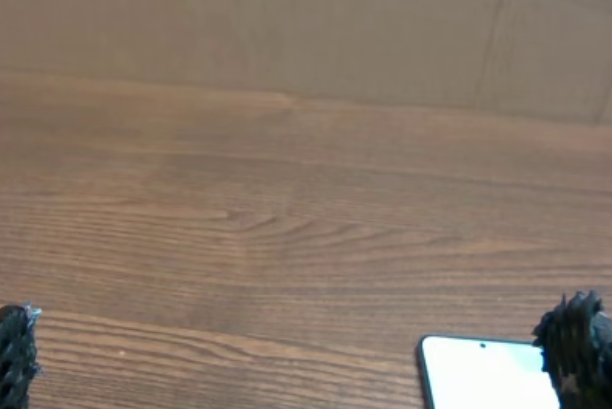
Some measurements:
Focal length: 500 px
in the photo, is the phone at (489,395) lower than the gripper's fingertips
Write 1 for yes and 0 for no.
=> 1
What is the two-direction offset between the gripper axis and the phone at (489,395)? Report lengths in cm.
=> Right: 11.6 centimetres, down: 16.3 centimetres
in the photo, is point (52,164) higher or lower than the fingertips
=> Higher
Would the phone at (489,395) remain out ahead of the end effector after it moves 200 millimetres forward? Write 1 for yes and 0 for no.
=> 0
